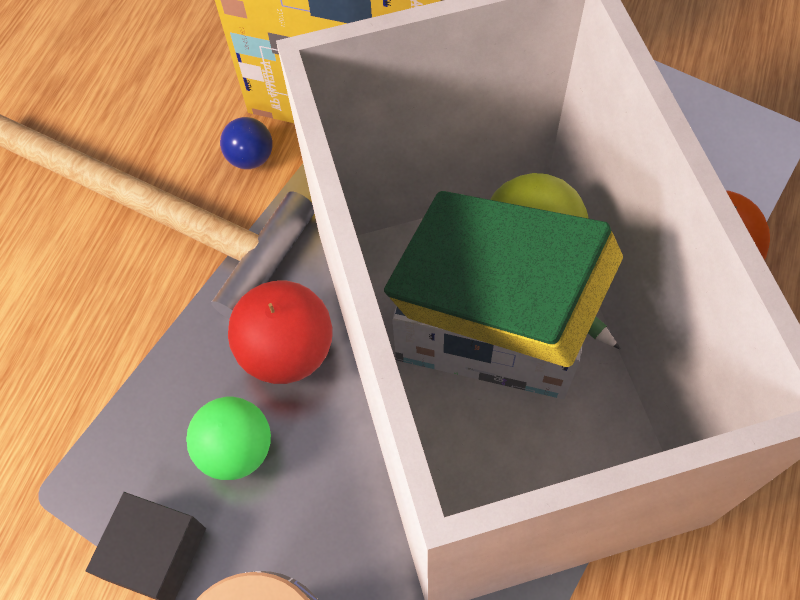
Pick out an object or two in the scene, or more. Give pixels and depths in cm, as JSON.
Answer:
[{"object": "ball", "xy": [246, 143], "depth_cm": 69.4}, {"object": "block", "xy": [146, 548], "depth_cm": 55.2}]

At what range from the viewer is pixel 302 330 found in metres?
0.591

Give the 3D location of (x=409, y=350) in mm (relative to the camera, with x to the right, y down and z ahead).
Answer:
(7, 36, 619)

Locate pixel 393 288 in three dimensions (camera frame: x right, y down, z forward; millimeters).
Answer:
(-4, -7, 497)

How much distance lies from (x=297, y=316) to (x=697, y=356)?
0.853 feet

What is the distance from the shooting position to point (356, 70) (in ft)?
1.722

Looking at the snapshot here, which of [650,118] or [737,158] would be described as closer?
[650,118]

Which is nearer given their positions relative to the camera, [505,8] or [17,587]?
[505,8]

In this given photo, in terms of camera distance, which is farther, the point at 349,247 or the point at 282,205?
the point at 282,205

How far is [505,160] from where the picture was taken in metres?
0.658

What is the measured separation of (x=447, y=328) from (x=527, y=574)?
0.168m

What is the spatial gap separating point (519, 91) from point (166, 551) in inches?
15.03

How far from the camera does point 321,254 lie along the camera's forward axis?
68.9 centimetres

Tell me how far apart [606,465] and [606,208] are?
178mm

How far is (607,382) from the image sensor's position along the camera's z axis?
24.81 inches

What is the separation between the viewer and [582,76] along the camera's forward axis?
0.566 m

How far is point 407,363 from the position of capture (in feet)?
2.106

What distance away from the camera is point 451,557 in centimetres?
40.4
